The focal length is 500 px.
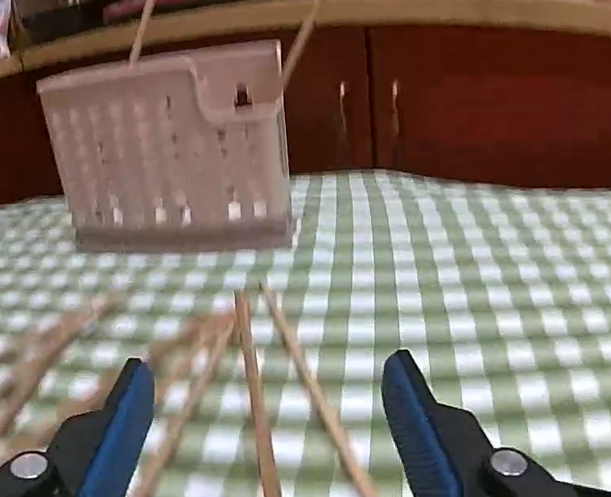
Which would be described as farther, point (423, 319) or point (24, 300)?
point (24, 300)

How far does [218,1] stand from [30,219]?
57.8cm

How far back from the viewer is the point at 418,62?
0.59 meters

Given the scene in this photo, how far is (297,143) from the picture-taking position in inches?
28.27

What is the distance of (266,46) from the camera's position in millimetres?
349

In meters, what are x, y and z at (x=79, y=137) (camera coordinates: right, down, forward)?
(-0.170, -0.085, 0.340)

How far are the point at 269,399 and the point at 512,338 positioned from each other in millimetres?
137

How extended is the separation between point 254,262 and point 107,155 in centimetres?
13.7

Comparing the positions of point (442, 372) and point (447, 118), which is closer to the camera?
point (442, 372)

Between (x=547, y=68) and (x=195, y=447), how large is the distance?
570mm

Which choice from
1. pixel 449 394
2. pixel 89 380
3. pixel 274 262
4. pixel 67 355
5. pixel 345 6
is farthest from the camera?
pixel 345 6

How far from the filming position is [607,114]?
52.4cm

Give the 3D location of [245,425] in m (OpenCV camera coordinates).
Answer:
(-0.027, 0.081, 0.216)

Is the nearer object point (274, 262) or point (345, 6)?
point (274, 262)

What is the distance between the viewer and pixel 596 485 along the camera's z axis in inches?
6.35

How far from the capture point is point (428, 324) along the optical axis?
27.6cm

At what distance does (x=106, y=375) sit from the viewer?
25.0cm

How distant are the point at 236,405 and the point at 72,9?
1.04m

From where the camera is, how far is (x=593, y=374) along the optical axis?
0.22 m

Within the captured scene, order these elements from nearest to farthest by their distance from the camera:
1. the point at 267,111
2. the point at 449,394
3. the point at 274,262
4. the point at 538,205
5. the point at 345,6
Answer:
the point at 449,394, the point at 267,111, the point at 274,262, the point at 538,205, the point at 345,6

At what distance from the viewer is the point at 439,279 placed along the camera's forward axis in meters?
0.32

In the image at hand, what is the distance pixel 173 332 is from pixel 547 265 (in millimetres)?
254

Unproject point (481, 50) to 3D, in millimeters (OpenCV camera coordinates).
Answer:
(223, -244, 553)
